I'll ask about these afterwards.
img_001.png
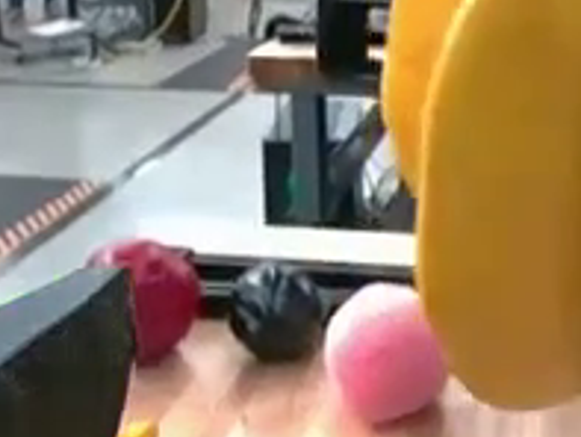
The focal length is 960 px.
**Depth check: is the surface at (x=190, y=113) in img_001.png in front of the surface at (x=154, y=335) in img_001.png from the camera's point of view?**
Nope

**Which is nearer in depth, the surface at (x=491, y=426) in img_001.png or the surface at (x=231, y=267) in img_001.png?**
The surface at (x=491, y=426) in img_001.png

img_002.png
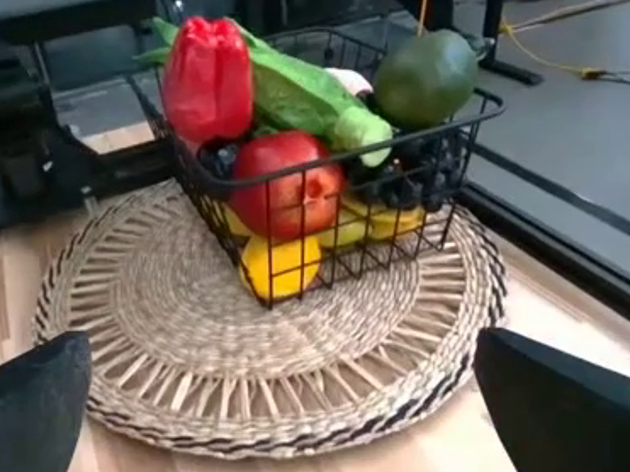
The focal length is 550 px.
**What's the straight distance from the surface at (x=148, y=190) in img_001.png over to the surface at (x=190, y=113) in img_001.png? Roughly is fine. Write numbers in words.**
One thousand forty-seven millimetres

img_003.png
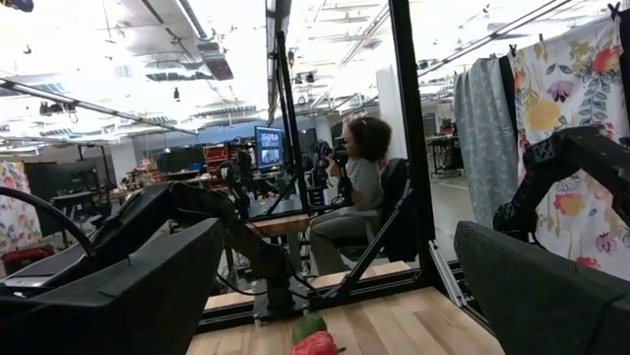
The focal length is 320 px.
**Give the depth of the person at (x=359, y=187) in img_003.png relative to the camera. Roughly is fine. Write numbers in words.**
One thousand nine hundred twenty-eight millimetres

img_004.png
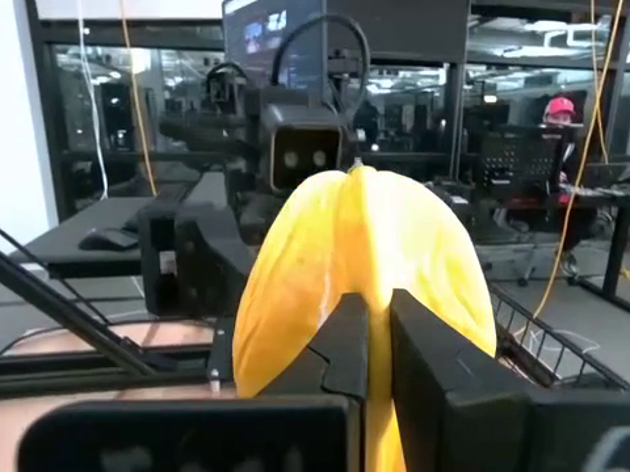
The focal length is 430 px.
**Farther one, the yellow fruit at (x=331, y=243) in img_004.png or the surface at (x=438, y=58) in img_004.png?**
The surface at (x=438, y=58) in img_004.png

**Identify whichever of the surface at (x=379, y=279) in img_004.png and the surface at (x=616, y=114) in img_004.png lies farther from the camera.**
The surface at (x=616, y=114) in img_004.png

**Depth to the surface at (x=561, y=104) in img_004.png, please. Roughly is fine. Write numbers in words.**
Three thousand three hundred twenty-four millimetres

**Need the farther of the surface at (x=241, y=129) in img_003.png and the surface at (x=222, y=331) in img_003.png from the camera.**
The surface at (x=241, y=129) in img_003.png

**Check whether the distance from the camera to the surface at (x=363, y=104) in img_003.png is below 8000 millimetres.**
Yep

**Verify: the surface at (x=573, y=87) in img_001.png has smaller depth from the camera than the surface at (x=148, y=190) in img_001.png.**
Yep

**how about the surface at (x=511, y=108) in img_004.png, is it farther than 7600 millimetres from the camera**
Nope

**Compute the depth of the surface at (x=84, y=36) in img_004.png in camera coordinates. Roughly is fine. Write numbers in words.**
Three thousand one hundred seventy-three millimetres

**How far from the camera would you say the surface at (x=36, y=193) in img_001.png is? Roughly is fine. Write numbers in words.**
Three thousand six hundred seventy-one millimetres

